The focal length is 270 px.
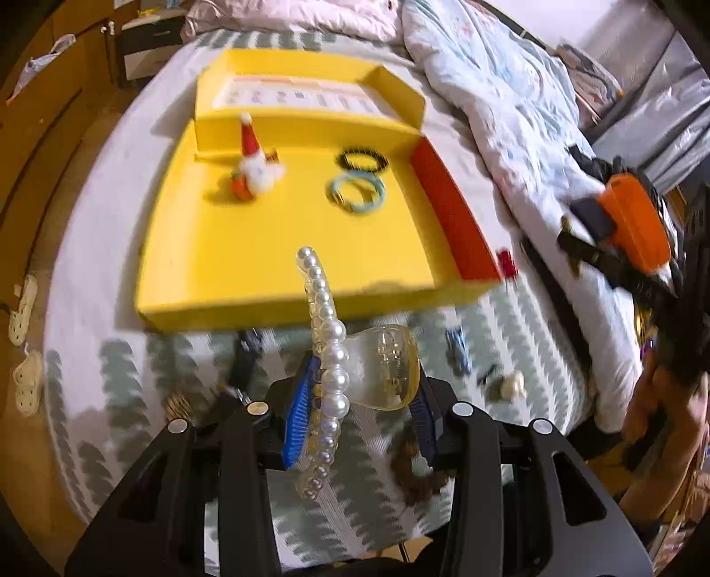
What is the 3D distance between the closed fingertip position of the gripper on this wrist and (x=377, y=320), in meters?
0.139

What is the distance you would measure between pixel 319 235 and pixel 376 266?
2.68 inches

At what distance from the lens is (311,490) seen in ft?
0.312

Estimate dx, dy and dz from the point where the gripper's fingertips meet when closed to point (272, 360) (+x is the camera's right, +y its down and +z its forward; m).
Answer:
(-0.076, 0.030, 0.103)

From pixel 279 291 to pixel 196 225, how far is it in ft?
0.399

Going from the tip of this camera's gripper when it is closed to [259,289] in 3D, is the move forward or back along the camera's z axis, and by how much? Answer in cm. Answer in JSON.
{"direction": "forward", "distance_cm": 11.1}

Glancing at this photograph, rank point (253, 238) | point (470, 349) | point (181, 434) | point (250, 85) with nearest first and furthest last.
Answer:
1. point (181, 434)
2. point (253, 238)
3. point (470, 349)
4. point (250, 85)

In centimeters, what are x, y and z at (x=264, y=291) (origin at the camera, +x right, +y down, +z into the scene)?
(-8.4, 0.2, 24.2)

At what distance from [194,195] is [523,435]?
34.7cm

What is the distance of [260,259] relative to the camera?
0.833 feet

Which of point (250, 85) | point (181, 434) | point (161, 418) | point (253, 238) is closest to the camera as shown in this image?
point (181, 434)

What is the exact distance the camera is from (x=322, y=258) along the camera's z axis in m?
0.271

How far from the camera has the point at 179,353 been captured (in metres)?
0.203

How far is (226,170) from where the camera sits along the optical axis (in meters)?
0.292

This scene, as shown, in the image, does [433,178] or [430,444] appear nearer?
[430,444]

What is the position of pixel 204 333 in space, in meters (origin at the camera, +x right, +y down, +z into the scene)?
(-0.137, 0.040, 0.219)

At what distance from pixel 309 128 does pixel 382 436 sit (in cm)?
37.2

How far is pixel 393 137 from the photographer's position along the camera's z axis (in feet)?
1.168

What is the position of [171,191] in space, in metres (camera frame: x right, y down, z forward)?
(-0.186, -0.098, 0.218)

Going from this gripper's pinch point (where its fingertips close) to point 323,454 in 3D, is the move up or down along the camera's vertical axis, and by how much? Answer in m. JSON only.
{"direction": "down", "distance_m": 0.031}

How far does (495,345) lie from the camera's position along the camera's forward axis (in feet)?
0.994

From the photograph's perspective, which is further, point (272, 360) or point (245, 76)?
point (245, 76)

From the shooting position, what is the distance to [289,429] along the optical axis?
0.073 m

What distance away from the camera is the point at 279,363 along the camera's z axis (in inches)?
9.23

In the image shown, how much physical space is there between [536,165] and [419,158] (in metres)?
0.306

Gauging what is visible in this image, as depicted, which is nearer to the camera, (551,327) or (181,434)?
(181,434)

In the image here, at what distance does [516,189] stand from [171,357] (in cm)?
55.2
